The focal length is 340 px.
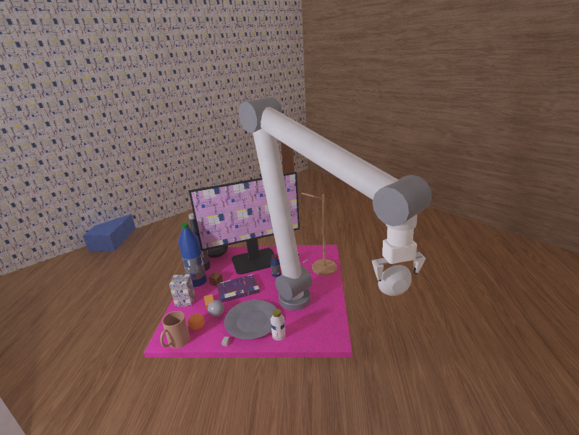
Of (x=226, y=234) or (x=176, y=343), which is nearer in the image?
(x=176, y=343)

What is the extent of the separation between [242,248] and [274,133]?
90.3cm

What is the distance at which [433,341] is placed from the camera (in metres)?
2.369

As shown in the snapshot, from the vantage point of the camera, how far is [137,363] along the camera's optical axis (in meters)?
2.349

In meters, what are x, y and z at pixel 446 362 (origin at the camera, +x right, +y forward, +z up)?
(1.012, 2.212, -0.933)

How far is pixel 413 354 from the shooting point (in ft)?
7.487

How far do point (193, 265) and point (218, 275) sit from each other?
0.417 ft

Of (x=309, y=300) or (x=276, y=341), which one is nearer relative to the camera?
(x=276, y=341)

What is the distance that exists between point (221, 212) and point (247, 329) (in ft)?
1.781

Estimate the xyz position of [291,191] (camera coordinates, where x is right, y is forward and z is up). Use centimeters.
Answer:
(0.9, 166.0, 12.8)

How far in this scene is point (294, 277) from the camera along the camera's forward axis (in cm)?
138.8

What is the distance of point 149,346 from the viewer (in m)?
1.295

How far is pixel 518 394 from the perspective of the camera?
6.528 feet

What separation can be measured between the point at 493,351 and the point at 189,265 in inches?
80.52

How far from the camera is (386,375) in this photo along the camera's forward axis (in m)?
2.152

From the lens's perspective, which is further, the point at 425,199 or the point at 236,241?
the point at 236,241

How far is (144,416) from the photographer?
200.4 cm
